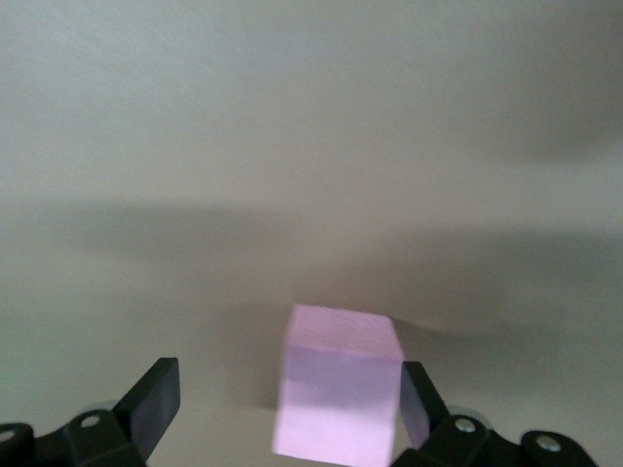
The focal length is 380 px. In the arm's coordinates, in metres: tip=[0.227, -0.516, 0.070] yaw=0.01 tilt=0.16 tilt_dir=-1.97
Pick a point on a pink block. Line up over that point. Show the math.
Pink block: at (343, 360)
Where the gripper would land: (296, 351)
Error right in the picture ≈ 0.023 m
Error up in the picture ≈ -0.005 m
Picture right, in the arm's axes = (cos(yaw), sin(yaw)) = (cos(0.01), sin(0.01)) = (1.000, 0.010)
Picture up, in the arm's axes = (-sin(yaw), cos(yaw)) = (-0.010, 1.000)
Move = error right * picture right + error up * picture up = 0.023 * (1.000, 0.010) + (-0.005) * (-0.010, 1.000) = (0.023, -0.005) m
Goal = tip + move = (0.227, -0.516) + (0.023, -0.005) = (0.250, -0.521) m
Distance to move = sqrt(0.023^2 + (-0.005)^2) = 0.024 m
Lined up to begin with (within 0.02 m)? 0.024 >= 0.02, so no
